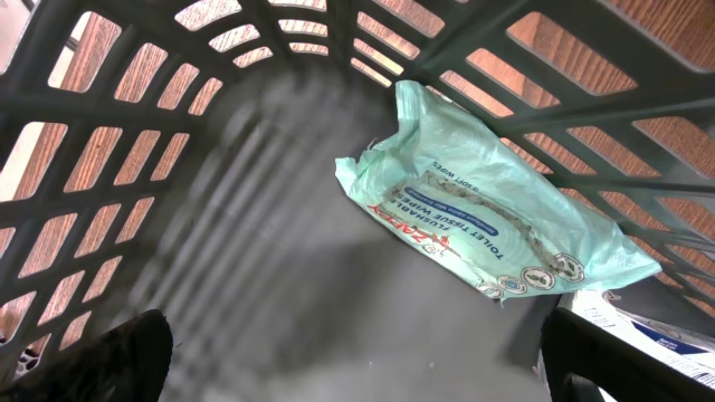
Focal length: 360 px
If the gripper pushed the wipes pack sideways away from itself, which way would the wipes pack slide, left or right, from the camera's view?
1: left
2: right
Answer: 2
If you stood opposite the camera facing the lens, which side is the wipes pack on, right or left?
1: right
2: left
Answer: 2
